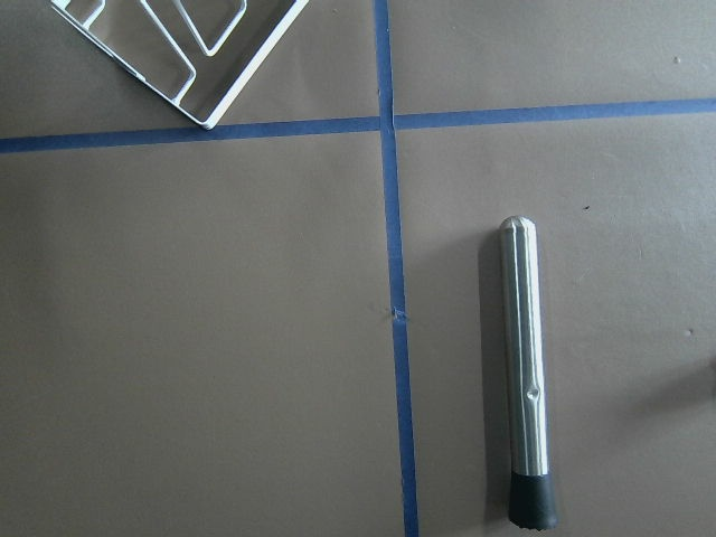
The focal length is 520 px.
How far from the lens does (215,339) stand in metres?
0.361

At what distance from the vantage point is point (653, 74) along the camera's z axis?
363 millimetres

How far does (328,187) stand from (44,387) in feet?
0.790

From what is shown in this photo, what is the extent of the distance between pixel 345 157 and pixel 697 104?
0.251m

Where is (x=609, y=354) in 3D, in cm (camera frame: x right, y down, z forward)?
(17.7, 5.8, 36.8)

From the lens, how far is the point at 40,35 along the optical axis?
0.353 metres

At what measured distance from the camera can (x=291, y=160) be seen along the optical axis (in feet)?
1.181

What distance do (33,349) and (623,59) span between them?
0.457 m

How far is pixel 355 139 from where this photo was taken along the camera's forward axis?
1.183ft

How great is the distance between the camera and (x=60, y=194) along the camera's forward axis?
0.356m

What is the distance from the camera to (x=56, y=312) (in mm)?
358

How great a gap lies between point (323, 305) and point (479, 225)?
0.122 meters

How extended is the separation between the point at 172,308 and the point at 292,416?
0.368 ft

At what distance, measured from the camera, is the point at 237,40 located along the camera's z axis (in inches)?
13.96

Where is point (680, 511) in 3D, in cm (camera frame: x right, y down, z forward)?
(23.2, 17.3, 37.2)

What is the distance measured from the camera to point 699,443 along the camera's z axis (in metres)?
0.371

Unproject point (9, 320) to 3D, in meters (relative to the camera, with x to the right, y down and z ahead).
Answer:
(-0.241, 0.034, 0.358)

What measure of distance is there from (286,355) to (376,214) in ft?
0.382
